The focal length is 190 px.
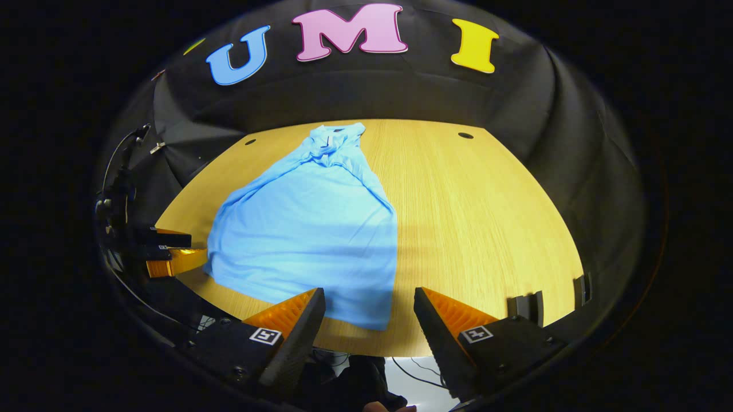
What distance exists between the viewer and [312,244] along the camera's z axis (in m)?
0.239

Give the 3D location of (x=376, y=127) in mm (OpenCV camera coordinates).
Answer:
(31, -311, 549)

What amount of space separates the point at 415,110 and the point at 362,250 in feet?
2.028

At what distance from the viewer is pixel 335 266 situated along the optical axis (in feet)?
0.693

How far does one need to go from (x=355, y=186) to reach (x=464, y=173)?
220 millimetres

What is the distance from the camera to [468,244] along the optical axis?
0.704 feet

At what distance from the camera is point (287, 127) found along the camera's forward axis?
0.690 metres

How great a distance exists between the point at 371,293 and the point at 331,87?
2.274 feet

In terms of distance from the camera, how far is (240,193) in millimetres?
324

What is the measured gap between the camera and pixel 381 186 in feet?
1.019

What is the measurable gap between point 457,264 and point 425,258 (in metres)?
0.041

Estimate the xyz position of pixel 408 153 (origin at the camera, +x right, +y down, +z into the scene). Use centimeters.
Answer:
(9.7, -15.4, 40.2)

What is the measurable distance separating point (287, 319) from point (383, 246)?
15.7 centimetres

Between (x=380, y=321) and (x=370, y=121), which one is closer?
(x=380, y=321)

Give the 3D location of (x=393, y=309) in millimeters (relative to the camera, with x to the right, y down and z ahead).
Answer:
(28, 118, 168)

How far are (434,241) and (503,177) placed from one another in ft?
0.845

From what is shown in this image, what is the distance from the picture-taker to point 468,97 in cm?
46.3

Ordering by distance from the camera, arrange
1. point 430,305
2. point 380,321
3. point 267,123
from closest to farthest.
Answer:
1. point 430,305
2. point 380,321
3. point 267,123

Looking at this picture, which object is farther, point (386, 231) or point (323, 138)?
point (323, 138)

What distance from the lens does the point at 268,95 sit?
1.676 ft

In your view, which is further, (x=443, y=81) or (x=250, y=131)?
(x=250, y=131)

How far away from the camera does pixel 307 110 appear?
1.989 feet

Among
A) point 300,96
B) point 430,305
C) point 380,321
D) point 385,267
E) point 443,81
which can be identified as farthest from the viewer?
point 300,96
